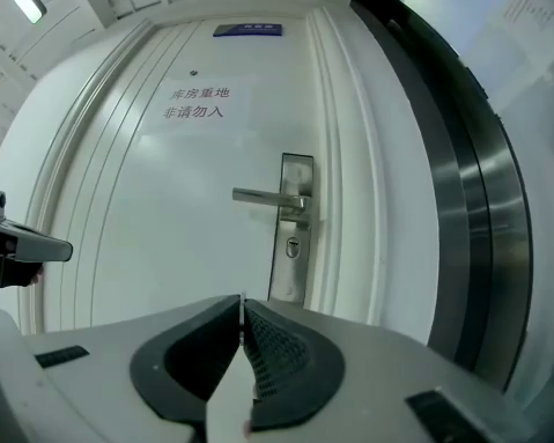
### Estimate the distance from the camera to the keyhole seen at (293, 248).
340 millimetres

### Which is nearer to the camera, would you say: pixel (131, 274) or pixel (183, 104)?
pixel (131, 274)

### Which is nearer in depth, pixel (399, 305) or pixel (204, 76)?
pixel (399, 305)

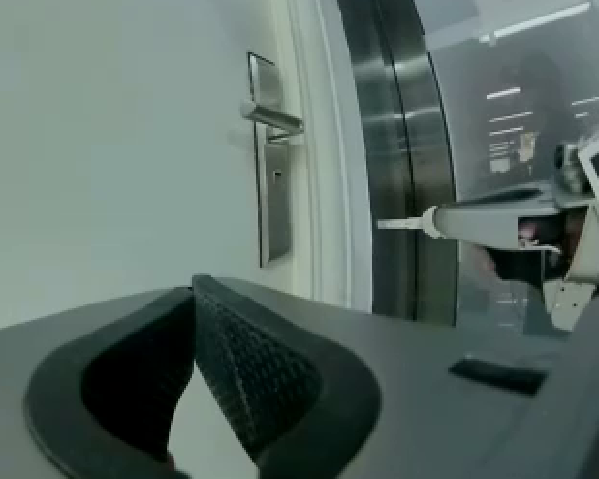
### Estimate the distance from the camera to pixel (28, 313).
184 millimetres

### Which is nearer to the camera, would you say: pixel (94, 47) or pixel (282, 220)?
pixel (94, 47)

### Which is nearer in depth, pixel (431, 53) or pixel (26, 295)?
pixel (26, 295)

